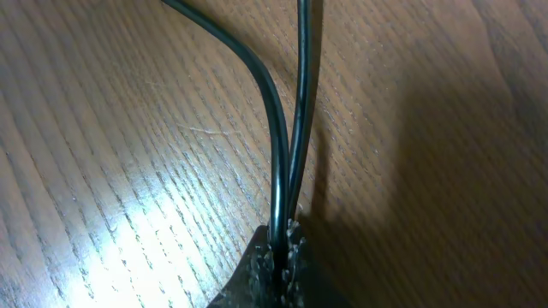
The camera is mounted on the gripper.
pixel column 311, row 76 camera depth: 10.7cm.
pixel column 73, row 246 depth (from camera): 10.2cm.
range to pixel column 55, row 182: 10.5cm.
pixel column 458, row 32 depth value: 10.7cm.
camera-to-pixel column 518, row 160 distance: 10.1cm.
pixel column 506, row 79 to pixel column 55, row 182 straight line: 17.7cm.
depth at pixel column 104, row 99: 10.8cm.
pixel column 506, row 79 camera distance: 10.5cm.
